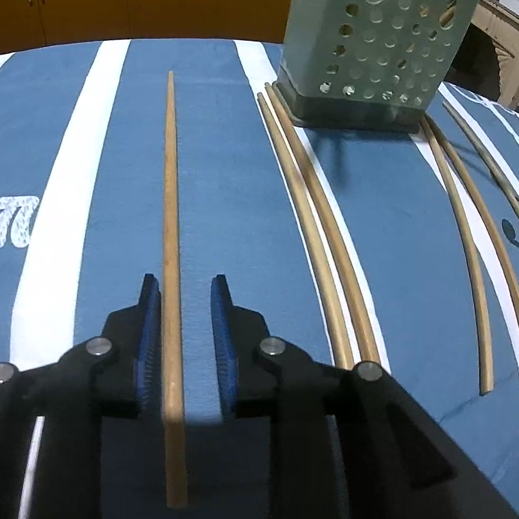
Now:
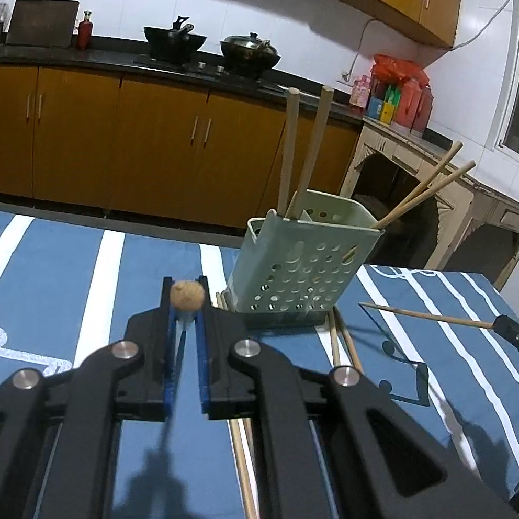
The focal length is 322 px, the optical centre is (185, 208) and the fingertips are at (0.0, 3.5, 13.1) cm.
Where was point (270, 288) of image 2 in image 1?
[347, 51]
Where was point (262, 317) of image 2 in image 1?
[338, 109]
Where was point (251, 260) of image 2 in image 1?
[311, 6]
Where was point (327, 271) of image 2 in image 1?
[423, 35]
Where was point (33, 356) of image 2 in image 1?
out of view
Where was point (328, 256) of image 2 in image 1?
[422, 6]
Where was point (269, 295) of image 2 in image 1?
[345, 66]
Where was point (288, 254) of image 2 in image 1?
out of view
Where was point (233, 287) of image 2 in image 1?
[288, 67]
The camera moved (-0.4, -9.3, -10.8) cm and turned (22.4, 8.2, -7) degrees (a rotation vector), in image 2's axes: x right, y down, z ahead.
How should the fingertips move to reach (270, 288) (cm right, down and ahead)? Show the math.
In image 1: (347, 51)
Lens distortion: too large to triangulate
Estimated depth ≈ 30.5 cm
Right of the camera ≈ 8.4 cm
Down from the camera ≈ 7.9 cm
From the fingertips = (right, down, depth) − fingertips = (8.4, 7.9, 30.5) − (0.0, 3.5, 13.1) = (8.4, 4.4, 17.4) cm
Between the fingers? no
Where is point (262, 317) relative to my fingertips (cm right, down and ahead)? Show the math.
In image 1: (338, 109)
Lens distortion: too large to triangulate
Estimated depth ≈ 32.9 cm
Right of the camera ≈ 8.4 cm
Down from the camera ≈ 11.9 cm
From the fingertips = (right, down, depth) − fingertips = (8.4, 11.9, 32.9) − (0.0, 3.5, 13.1) = (8.4, 8.4, 19.8) cm
Between the fingers? no
